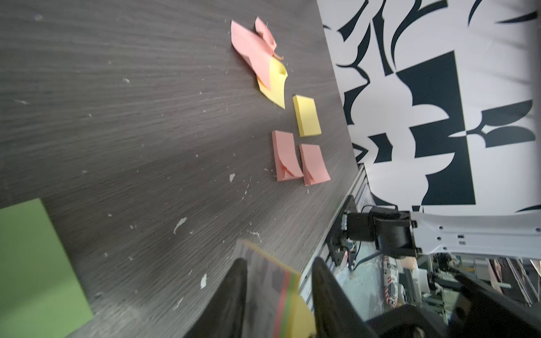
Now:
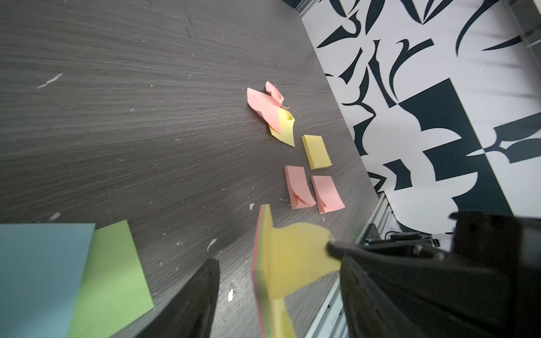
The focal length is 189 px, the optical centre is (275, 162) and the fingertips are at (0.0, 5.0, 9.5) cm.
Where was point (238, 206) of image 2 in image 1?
[215, 177]
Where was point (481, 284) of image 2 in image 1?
out of view
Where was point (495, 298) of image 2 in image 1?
out of view
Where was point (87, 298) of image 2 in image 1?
out of view
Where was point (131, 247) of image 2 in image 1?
[53, 238]
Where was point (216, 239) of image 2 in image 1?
[186, 218]
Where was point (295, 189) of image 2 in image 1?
[282, 158]
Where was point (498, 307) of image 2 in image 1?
out of view
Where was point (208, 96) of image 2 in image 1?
[176, 21]
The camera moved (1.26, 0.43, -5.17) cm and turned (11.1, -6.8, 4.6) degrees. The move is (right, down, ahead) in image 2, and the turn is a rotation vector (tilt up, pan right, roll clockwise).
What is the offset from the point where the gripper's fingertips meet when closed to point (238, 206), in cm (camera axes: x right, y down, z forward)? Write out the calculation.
Same point in image 1: (215, 177)
Lens distortion: small, but non-square pixels can throw off triangulation
Depth ≈ 26.5 cm
Right of the camera ≈ -5.2 cm
Down from the camera ≈ 5.7 cm
Offset = (right, down, depth) − fingertips = (-5.2, 5.7, 26.5) − (0.0, 5.0, 9.5) = (-5.2, 0.7, 17.0) cm
Would the fingertips close on that exact spot? no
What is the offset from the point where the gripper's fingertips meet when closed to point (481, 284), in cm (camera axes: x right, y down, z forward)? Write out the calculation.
Same point in image 1: out of view, so can't triangulate
Depth ≈ 8.3 cm
Right of the camera ≈ 9.0 cm
Down from the camera ≈ 5.0 cm
Offset = (right, down, depth) − fingertips = (9.0, 5.0, 8.3) − (0.0, 5.0, 9.5) = (9.0, 0.0, -1.2) cm
Would the fingertips close on that exact spot? no
